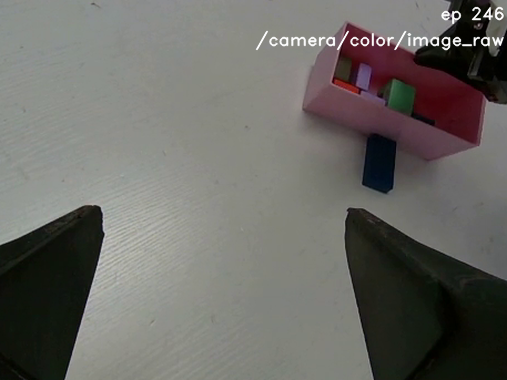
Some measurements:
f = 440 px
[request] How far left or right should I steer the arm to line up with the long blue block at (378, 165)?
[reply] right: 153 mm
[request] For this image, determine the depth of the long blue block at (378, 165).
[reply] approximately 458 mm
